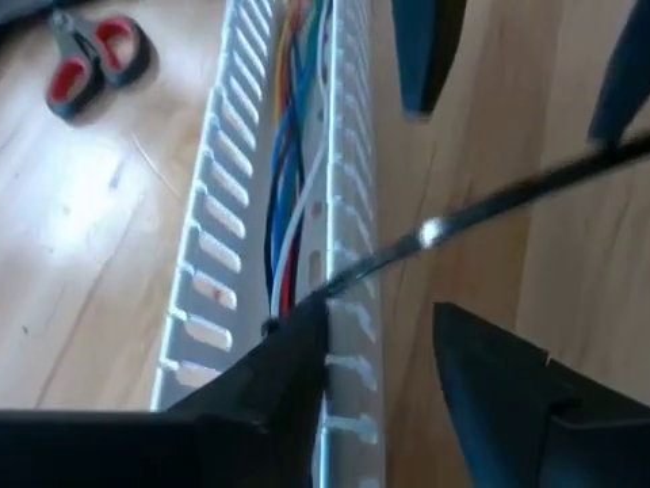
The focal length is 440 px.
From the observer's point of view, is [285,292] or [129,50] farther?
[129,50]

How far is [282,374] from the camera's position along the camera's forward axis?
6.8 centimetres

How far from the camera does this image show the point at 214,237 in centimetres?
15.7

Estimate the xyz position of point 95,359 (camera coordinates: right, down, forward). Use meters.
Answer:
(-0.099, 0.050, 0.190)

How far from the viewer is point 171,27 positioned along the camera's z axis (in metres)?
0.291

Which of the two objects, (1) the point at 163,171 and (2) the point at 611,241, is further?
(1) the point at 163,171

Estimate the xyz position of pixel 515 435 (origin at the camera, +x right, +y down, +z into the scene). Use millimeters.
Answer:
(29, 29, 66)

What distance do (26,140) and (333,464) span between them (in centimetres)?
29.9

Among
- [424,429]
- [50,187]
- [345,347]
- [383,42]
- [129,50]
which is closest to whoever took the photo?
[345,347]

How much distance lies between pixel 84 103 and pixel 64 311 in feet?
0.466

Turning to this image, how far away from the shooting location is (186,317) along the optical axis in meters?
0.137

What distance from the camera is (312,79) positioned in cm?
20.9

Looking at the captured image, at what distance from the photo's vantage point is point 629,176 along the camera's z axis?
0.146 m

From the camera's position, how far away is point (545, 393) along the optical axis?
2.41 inches

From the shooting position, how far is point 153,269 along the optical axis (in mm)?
202

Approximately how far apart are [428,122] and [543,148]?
0.047 meters

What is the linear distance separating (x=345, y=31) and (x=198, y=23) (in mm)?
150
